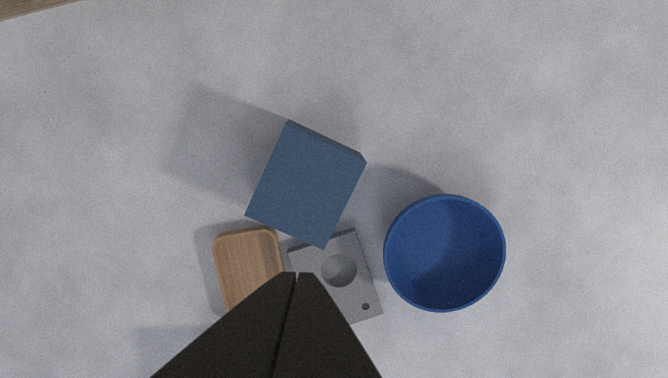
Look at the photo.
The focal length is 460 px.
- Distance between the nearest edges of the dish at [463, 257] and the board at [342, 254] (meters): 0.014 metres
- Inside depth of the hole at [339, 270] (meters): 0.008 metres
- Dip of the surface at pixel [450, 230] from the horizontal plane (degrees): 0 deg
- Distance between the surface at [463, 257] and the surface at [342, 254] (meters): 0.086 metres
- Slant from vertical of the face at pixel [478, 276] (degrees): 22 deg
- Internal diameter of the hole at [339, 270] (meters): 0.025 metres
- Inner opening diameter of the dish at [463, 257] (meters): 0.077 metres
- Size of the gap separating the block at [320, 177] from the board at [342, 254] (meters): 0.005 metres
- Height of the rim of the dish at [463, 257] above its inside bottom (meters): 0.023 metres
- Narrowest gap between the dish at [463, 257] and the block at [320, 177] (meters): 0.035 metres
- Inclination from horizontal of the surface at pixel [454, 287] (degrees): 60 deg
